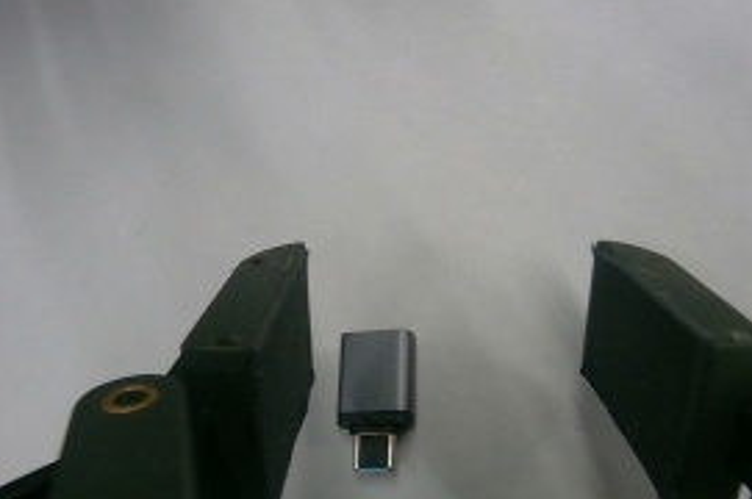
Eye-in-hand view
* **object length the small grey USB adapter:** 26 mm
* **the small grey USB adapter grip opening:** 14 mm
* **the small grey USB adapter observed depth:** 114 mm
